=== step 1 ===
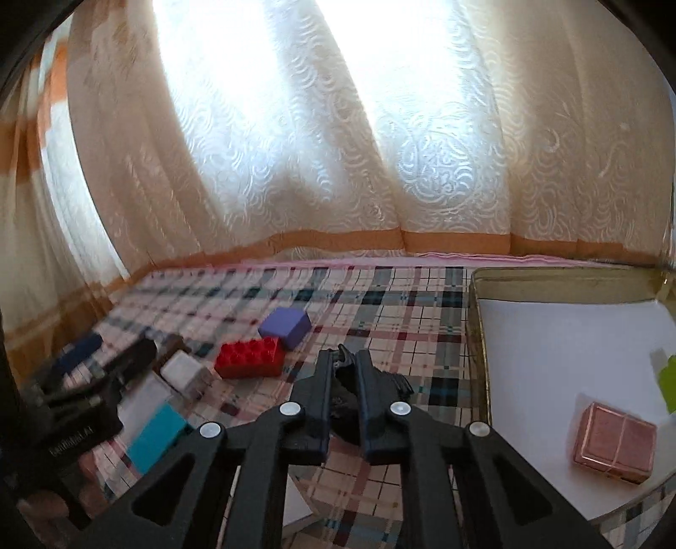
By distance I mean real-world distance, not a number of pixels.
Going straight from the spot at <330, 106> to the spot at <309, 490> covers 0.34 m.
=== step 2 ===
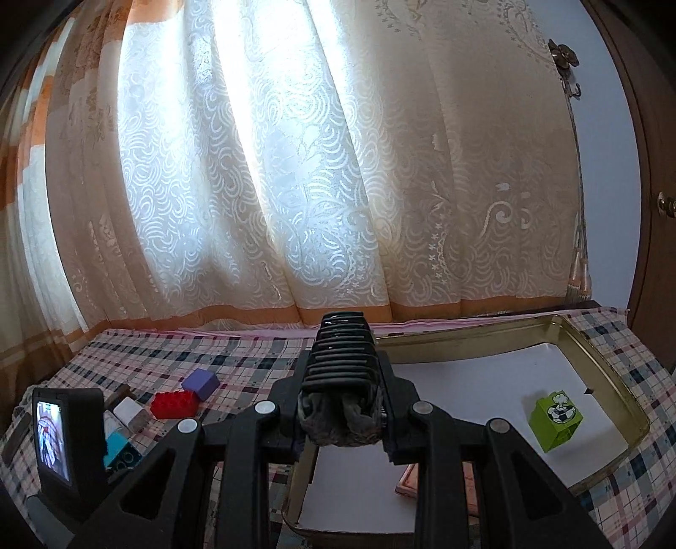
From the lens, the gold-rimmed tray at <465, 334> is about 0.26 m away.
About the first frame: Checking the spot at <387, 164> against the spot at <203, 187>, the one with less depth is the spot at <387, 164>.
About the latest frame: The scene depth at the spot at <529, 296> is 0.33 m.
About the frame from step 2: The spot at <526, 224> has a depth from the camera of 0.28 m.
